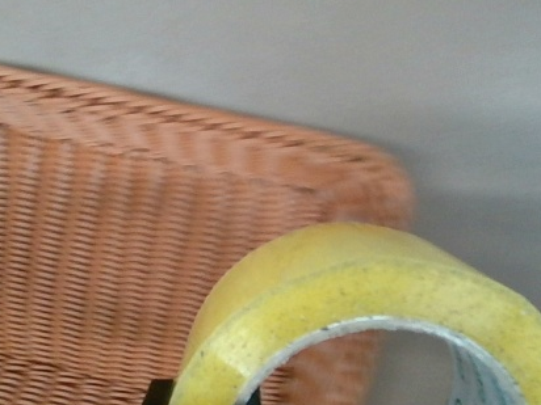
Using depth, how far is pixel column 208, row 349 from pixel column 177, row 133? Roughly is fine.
Around 183 millimeters.
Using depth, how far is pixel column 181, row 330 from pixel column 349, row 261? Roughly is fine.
Around 260 millimeters.
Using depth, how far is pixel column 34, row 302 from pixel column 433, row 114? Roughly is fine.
Around 305 millimeters.
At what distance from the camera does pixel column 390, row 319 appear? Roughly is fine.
Roughly 122 millimeters.
